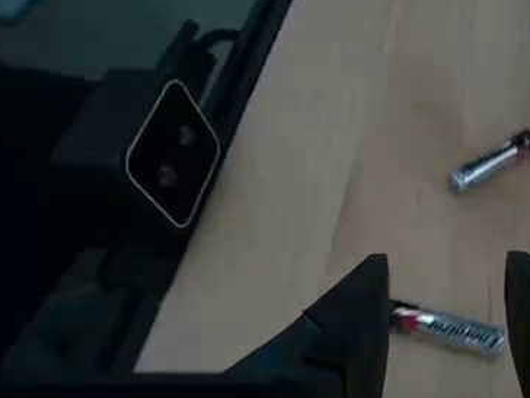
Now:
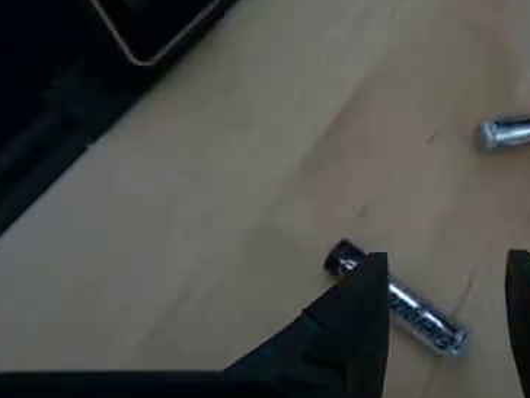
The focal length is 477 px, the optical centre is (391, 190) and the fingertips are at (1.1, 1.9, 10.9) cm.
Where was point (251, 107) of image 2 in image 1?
[274, 224]
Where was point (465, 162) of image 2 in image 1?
[448, 206]
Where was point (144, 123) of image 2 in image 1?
[197, 269]
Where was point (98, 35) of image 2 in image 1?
[147, 216]
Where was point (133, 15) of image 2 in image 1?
[169, 191]
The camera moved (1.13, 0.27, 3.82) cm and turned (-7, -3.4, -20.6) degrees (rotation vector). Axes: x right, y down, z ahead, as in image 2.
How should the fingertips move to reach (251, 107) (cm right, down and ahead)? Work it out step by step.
In image 1: (274, 224)
Lens distortion: small
Corrected for the turn = (274, 224) rotated by (7, 3.4, 20.6) degrees = (309, 129)
Shift in x = 309 − 251 = 58 px
Pixels from centre = 309 − 391 = -82 px
Depth = (focal length × move right − pixels from centre × move ahead) ÷ shift = (477 × 1.13 − (-82) × 3.82) ÷ 58 = (539.01 − (-313.24)) ÷ 58 = 852.25 ÷ 58 = 14.7 cm
Right of the camera = (x − centre x) × depth ÷ focal length = (251 − 391) × 14.7 ÷ 477 = -4.3 cm
Down from the camera = (y − centre y) × depth ÷ focal length = (107 − 190) × 14.7 ÷ 477 = -2.6 cm
Offset = (right, down, depth) − fingertips = (-4.3, -2.6, 14.7) − (1.1, 1.9, 10.9) = (-5.4, -4.5, 3.8) cm
If I closed now, would that point be between the fingertips? no
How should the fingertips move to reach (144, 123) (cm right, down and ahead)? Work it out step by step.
In image 1: (197, 269)
Lens distortion: small
Corrected for the turn = (197, 269) rotated by (7, 3.4, 20.6) degrees = (225, 144)
Shift in x = 225 − 144 = 81 px
Pixels from centre = 225 − 391 = -166 px
Depth = (focal length × move right − pixels from centre × move ahead) ÷ shift = (477 × 1.13 − (-166) × 3.82) ÷ 81 = (539.01 − (-634.12)) ÷ 81 = 1173.13 ÷ 81 = 14.5 cm
Right of the camera = (x − centre x) × depth ÷ focal length = (144 − 391) × 14.5 ÷ 477 = -7.5 cm
Down from the camera = (y − centre y) × depth ÷ focal length = (123 − 190) × 14.5 ÷ 477 = -2.0 cm
Offset = (right, down, depth) − fingertips = (-7.5, -2.0, 14.5) − (1.1, 1.9, 10.9) = (-8.6, -3.9, 3.6) cm
If I closed now, would that point be between the fingertips? no
